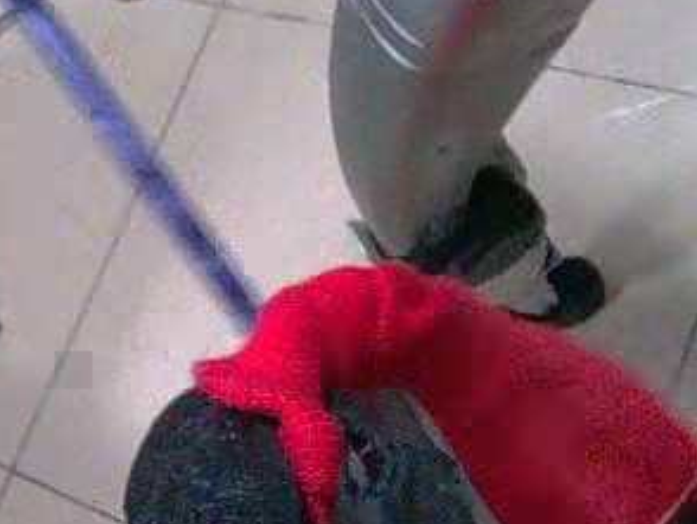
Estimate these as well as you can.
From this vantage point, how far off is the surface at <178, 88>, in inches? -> 40.9 inches
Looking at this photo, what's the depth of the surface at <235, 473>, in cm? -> 6.9 centimeters
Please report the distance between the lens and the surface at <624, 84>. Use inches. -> 36.6 inches
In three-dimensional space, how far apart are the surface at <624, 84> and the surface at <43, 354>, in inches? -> 24.2 inches
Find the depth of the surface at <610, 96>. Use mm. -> 927 millimeters
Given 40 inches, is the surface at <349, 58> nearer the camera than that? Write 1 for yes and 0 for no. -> 1
